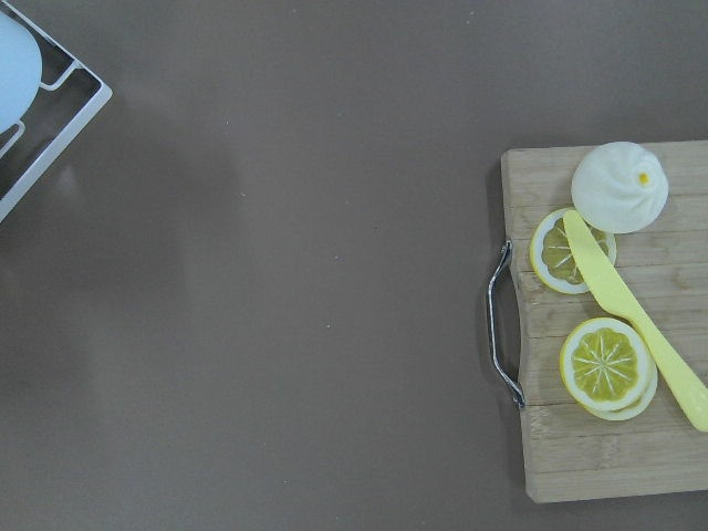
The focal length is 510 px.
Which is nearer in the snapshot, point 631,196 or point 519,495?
point 631,196

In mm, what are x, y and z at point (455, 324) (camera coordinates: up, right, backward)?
(-39, 70, -358)

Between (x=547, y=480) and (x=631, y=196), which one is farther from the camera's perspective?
(x=547, y=480)

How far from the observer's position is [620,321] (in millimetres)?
346

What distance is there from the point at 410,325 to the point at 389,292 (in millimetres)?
27

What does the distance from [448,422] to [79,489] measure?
9.96 inches

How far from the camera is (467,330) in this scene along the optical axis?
35.8 centimetres

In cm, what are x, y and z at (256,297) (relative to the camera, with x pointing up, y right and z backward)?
(-2.0, -6.8, -35.6)

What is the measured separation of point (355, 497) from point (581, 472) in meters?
0.151

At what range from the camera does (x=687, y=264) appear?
355 millimetres

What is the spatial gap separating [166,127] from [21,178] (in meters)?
0.103

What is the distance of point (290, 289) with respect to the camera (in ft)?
1.171

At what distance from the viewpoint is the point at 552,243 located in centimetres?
34.7

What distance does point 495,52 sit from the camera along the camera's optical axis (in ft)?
1.223

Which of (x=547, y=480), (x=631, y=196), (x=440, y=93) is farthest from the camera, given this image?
(x=440, y=93)

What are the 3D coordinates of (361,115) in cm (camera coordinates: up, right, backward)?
(10.9, 0.5, -36.7)

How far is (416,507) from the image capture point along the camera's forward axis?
349 mm

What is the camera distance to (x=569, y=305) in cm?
34.9

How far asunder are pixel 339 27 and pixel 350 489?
325mm

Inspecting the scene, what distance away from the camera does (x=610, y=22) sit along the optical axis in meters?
0.377

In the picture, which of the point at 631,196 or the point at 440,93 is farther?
the point at 440,93

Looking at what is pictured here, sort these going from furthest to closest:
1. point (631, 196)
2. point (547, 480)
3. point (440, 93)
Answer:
point (440, 93) → point (547, 480) → point (631, 196)

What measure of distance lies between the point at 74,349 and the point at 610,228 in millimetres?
365
